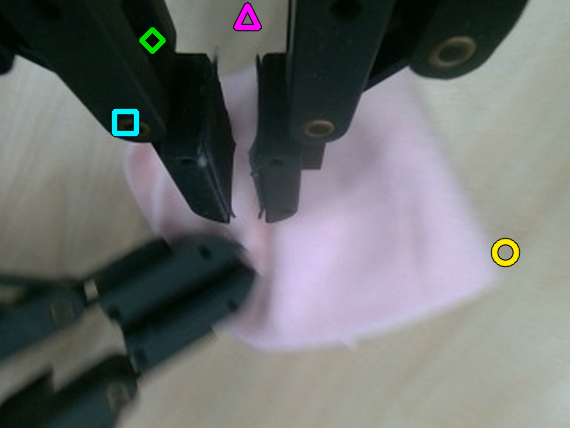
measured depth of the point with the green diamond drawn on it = 6.3 cm
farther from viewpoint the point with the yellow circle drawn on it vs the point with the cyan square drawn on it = the point with the yellow circle drawn on it
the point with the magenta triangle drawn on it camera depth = 11.7 cm
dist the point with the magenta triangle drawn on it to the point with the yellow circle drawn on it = 11.2 cm
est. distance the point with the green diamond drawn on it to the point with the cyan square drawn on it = 1.4 cm
